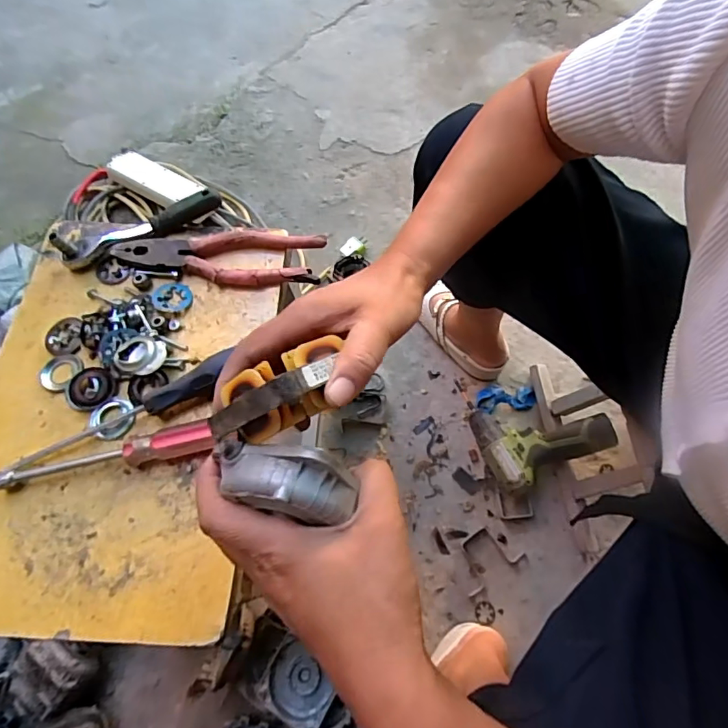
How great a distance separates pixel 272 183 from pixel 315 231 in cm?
16.1

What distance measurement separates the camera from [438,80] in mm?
1088

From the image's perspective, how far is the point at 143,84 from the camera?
113.6cm

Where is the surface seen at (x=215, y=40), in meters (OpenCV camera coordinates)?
(-0.389, -0.854, 1.194)

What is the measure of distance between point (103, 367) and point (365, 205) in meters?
0.70

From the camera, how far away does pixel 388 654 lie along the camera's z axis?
25.4cm

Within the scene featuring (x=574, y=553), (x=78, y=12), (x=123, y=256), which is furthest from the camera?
(x=78, y=12)

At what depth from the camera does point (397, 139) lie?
3.414 ft

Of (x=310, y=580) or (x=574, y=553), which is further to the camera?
(x=574, y=553)

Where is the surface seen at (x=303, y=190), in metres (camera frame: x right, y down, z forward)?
(-0.128, -0.378, 1.016)

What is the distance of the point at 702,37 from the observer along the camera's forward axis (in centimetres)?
19.3

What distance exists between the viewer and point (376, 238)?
0.97m

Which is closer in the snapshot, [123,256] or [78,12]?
[123,256]

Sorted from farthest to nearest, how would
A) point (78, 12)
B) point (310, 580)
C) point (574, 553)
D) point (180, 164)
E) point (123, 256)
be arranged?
point (78, 12) > point (180, 164) > point (574, 553) > point (123, 256) > point (310, 580)

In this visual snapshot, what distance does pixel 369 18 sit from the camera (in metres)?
1.18

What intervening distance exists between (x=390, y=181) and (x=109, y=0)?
98.0cm

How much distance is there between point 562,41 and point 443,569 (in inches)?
48.10

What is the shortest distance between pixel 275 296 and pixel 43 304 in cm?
21.1

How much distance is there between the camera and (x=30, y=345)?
1.477ft

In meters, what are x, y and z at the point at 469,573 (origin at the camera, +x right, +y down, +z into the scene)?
(0.161, 0.302, 0.780)

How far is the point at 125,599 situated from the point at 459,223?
0.35m

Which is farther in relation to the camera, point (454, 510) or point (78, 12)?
point (78, 12)

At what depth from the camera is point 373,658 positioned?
25.3cm
